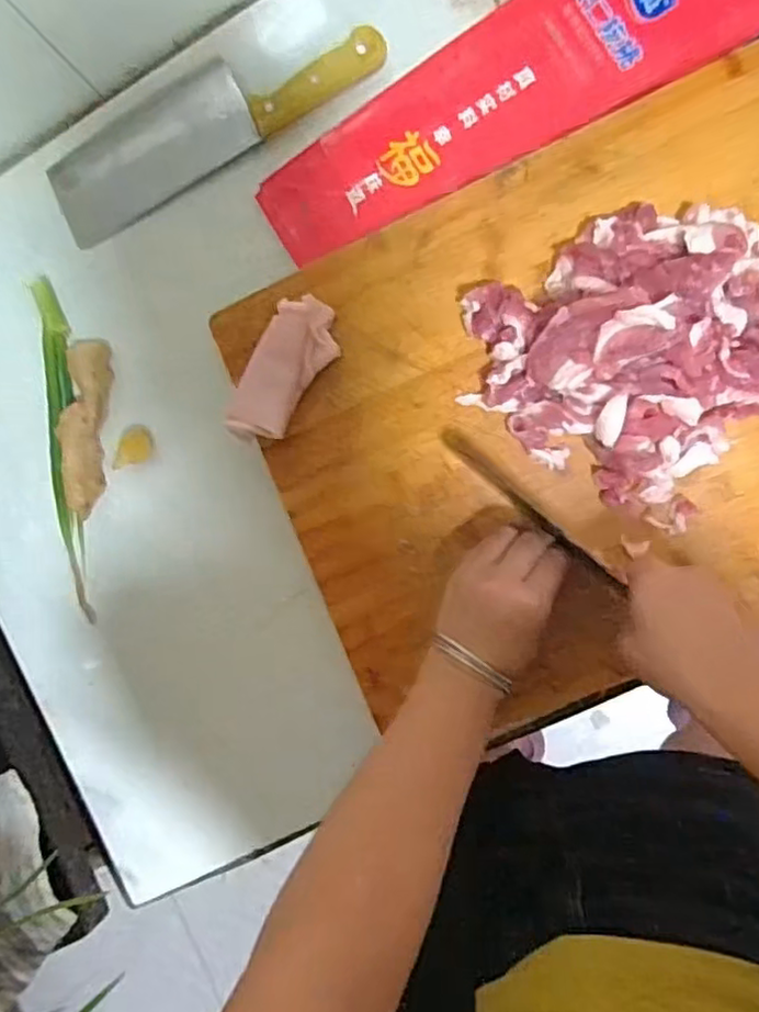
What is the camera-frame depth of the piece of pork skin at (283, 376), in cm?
51.3
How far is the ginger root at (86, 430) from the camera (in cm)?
56.5
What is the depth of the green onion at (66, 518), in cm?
57.2
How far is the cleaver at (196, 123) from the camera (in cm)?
55.0
